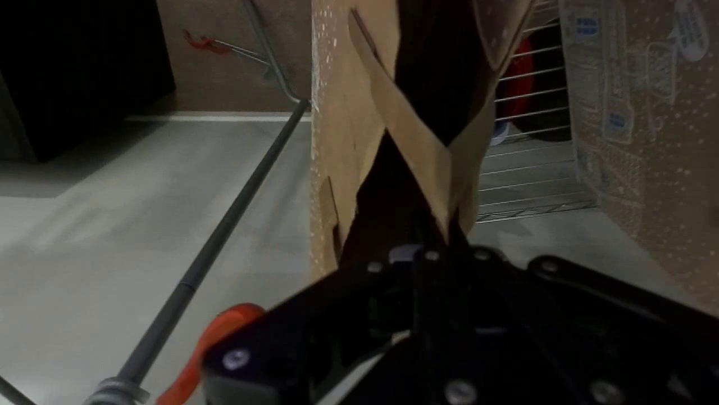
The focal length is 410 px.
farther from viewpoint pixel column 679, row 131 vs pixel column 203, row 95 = pixel column 203, row 95
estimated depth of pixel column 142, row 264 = 89 cm
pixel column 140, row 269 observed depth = 88 cm
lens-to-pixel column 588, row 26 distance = 49 cm
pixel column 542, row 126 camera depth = 85 cm
